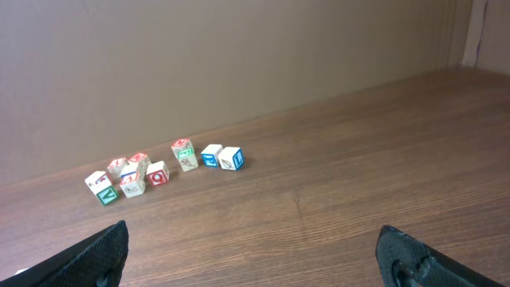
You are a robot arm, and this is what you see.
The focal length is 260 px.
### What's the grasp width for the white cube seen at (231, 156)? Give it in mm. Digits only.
43

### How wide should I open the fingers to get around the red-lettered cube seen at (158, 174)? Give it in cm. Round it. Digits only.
4

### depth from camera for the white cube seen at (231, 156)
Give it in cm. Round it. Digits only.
44

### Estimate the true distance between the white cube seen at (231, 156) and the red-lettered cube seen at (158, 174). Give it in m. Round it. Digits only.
0.14

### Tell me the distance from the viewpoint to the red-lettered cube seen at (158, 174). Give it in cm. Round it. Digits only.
46

